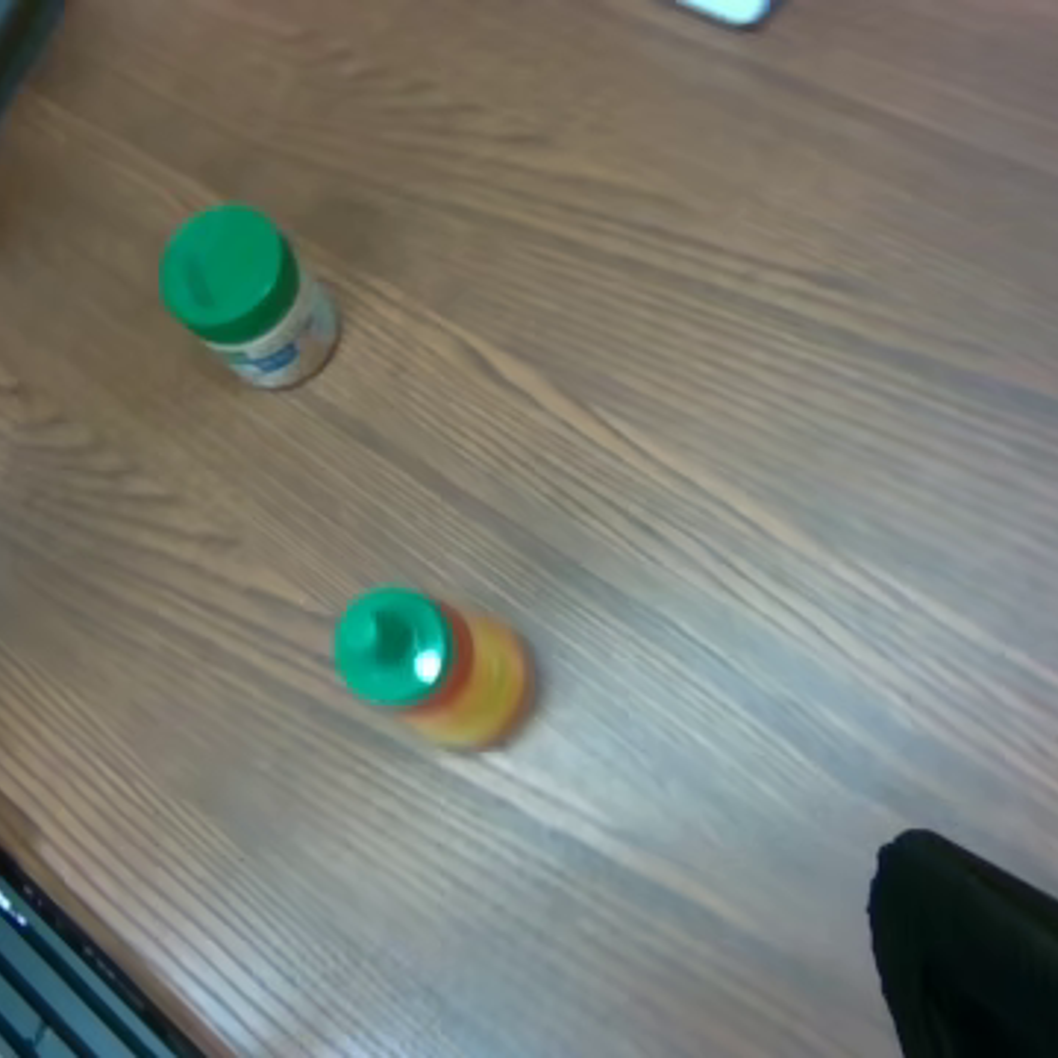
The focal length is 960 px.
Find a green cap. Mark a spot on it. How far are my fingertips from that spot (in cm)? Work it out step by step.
Where the fingertips would meet: at (430, 875), depth ≈ 9.5 cm
Green cap: at (227, 265), depth ≈ 46.4 cm
Ahead = object depth − fingertip depth = 46.4 − 9.5 = 36.9 cm
Right of the fingertips ≈ -9.9 cm
Down from the fingertips ≈ -16.1 cm
Total distance = √(ahead² + right² + down²) = √(36.9² + (-9.9)² + (-16.1)²) = 41.5 cm
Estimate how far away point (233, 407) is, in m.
0.542
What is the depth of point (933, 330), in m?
0.457
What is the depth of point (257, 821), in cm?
47.8
